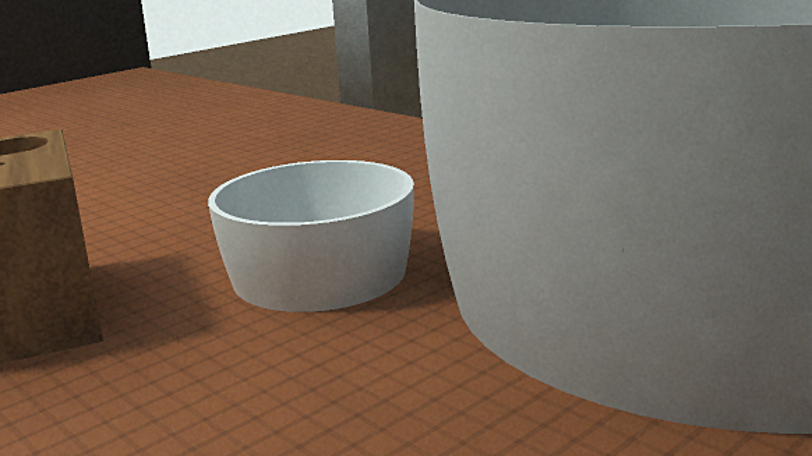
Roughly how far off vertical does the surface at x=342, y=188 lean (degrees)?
6
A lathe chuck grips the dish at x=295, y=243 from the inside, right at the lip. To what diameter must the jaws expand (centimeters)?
7.8
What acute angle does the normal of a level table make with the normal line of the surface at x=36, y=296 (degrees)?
90
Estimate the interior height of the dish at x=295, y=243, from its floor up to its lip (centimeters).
3.4
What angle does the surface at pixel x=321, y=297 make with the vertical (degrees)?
12
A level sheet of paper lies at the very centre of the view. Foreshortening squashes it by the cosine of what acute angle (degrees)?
69
